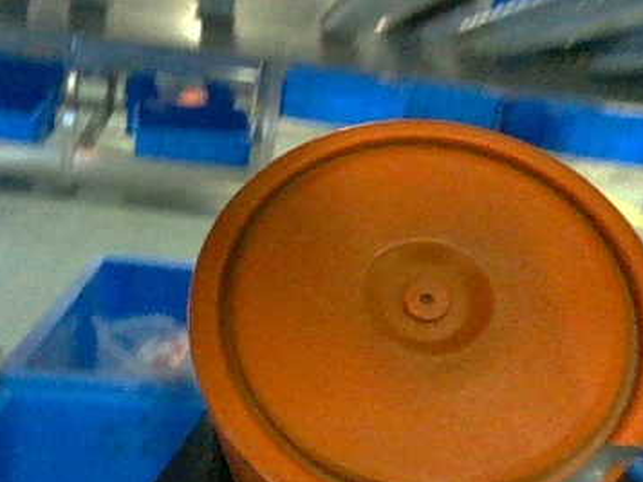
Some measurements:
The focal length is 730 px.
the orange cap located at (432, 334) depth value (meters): 0.065
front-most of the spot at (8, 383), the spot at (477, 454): spot at (477, 454)
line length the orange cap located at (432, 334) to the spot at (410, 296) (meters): 0.004
